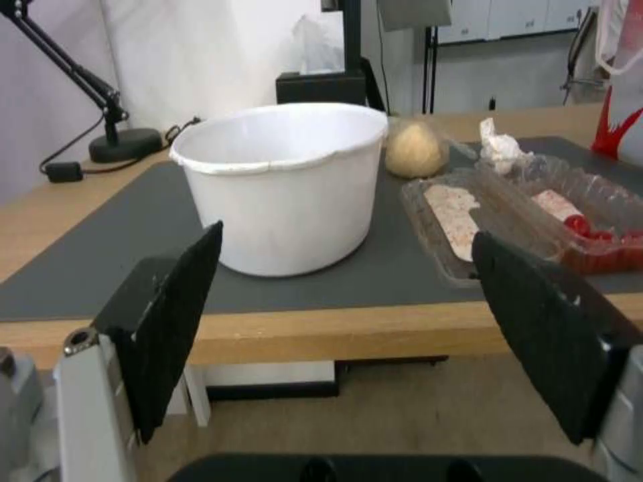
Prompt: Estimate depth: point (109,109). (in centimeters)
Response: Point (109,109) appears at a camera distance of 69.3 centimeters.

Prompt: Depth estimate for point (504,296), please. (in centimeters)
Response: Measured from the camera, point (504,296) is 10.7 centimeters away.

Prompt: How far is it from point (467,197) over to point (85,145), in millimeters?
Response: The segment joining point (467,197) and point (85,145) has a length of 960 millimeters.

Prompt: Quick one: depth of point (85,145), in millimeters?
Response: The camera sees point (85,145) at a depth of 873 millimeters.

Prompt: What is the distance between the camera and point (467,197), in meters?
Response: The depth of point (467,197) is 0.385 meters.

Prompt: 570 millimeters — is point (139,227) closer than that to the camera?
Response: Yes.

